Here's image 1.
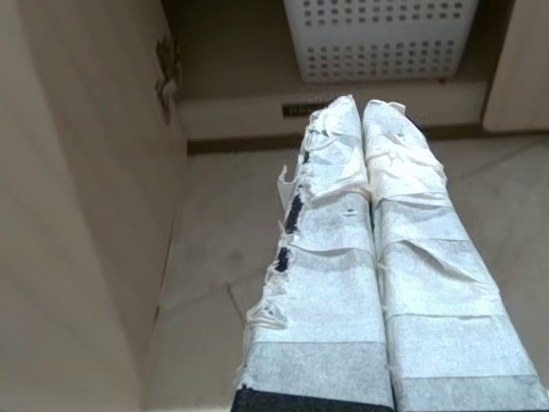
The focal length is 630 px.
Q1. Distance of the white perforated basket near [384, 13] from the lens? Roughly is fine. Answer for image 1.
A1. 72 cm

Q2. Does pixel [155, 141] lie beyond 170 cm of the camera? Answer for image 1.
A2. nope

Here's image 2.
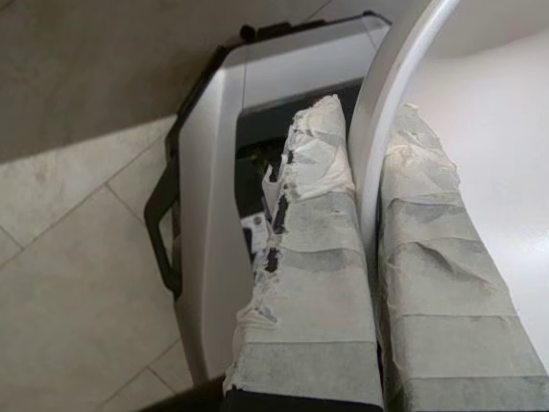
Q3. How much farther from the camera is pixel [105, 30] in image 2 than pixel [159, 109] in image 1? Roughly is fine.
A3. 34 cm

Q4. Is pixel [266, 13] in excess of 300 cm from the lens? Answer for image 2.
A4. nope

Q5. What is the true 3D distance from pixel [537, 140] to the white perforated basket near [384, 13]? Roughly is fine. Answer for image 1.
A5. 30 cm

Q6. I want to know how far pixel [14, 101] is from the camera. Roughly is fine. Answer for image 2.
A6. 106 cm

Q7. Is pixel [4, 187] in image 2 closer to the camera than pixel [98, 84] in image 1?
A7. nope

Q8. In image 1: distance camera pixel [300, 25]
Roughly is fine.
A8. 74 cm

